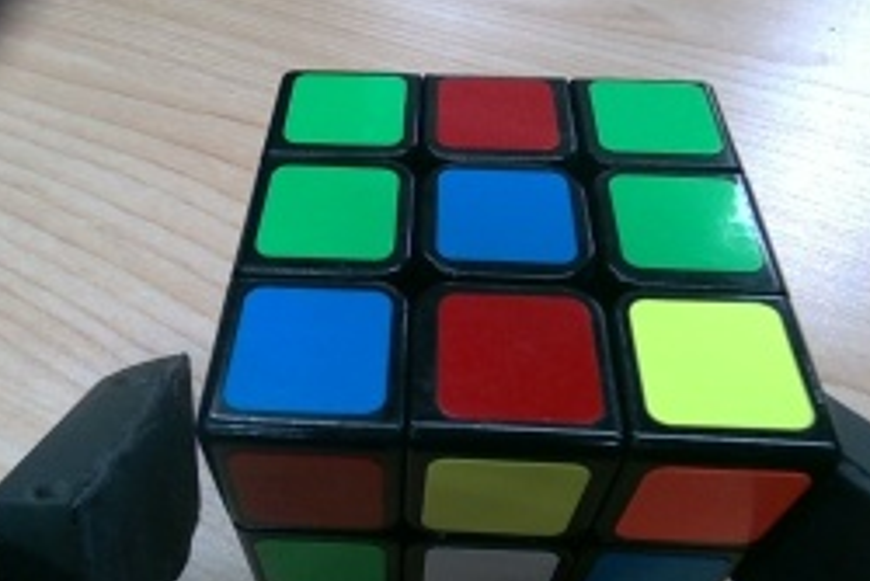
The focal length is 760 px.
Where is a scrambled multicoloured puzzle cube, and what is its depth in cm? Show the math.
Location: (513, 419)
Edge pixels: (214, 356), (809, 364)
Span in pixels = √((809 − 214)² + (364 − 356)²) = 595 px
Actual span ≈ 5.1 cm
Depth = focal length × actual span / span in pixels = 760 × 5.1 / 595 = 6.5 cm
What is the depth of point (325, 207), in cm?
7.5
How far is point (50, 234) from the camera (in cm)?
16.1
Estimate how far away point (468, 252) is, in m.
0.072
